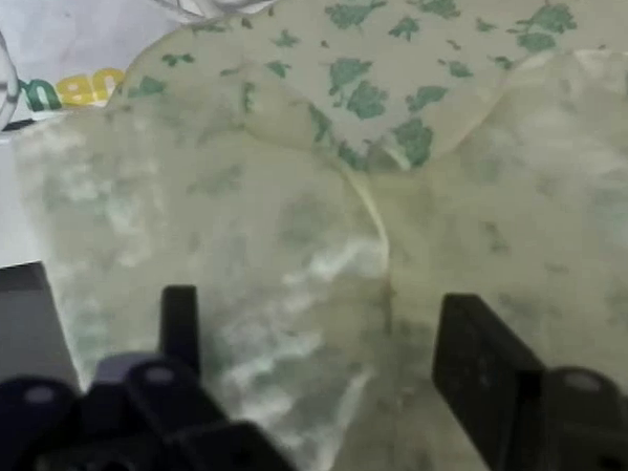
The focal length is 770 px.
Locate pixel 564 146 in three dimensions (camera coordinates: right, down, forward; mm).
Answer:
(65, -24, 220)

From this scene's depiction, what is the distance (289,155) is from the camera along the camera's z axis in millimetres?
198

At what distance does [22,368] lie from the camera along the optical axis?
689 mm

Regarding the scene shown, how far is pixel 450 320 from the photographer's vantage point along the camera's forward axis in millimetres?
167

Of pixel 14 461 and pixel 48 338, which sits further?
pixel 48 338

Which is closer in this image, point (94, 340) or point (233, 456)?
point (233, 456)

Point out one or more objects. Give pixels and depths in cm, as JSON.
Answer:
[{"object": "cloth", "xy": [399, 76], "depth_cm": 22.9}]

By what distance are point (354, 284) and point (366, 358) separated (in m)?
0.017

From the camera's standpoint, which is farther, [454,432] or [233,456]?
[454,432]

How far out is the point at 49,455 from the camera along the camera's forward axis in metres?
0.102

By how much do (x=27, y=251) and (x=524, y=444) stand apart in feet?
2.007

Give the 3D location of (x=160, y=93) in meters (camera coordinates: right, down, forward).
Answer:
(-0.043, -0.040, 0.212)

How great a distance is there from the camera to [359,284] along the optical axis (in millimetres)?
181

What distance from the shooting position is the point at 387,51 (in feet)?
0.771

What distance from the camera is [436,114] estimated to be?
0.222 meters

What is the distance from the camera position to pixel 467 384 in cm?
15.8

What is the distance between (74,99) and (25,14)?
73mm

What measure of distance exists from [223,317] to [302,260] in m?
0.023
